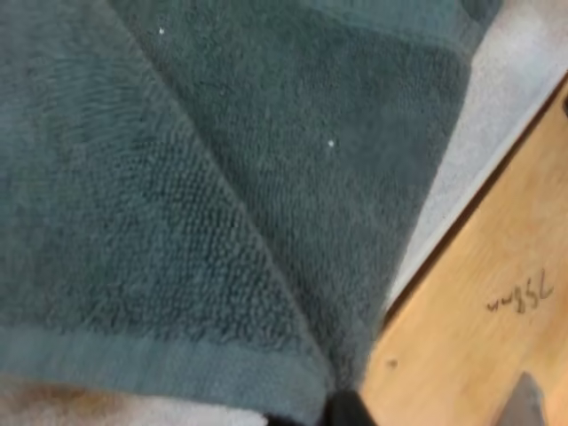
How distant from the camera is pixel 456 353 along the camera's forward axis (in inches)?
11.74

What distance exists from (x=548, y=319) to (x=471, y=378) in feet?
0.258

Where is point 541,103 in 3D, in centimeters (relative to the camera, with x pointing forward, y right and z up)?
(35.8, 16.3, 7.8)

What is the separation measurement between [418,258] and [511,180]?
9.3 cm

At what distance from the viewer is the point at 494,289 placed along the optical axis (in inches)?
12.57

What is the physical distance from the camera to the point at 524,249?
338 millimetres

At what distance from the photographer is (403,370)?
276mm

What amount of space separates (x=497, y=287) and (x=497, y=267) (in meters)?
0.012

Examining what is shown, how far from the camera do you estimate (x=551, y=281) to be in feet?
1.148

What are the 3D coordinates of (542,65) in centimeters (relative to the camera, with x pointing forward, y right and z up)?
(36.1, 16.5, 10.4)

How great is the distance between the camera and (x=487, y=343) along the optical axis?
12.30 inches

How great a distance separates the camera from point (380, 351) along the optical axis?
0.887 ft

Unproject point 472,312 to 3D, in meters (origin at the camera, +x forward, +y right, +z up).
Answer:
(0.308, 0.101, -0.052)

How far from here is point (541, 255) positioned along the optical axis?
346mm

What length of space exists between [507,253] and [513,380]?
0.075 metres

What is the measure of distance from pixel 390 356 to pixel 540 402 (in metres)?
0.128

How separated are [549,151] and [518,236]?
0.067 m

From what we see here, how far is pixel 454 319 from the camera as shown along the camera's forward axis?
11.79 inches
